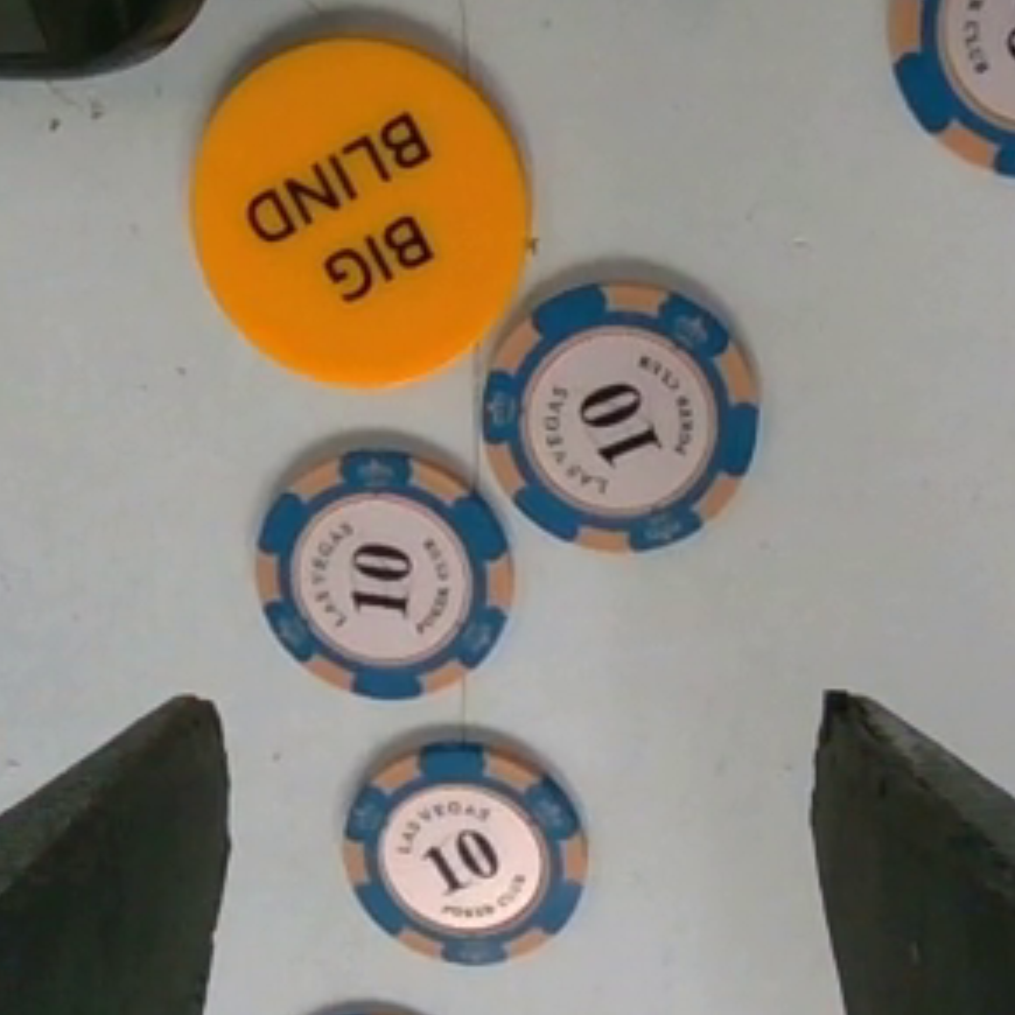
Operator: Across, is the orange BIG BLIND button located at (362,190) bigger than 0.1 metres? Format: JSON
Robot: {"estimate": false}
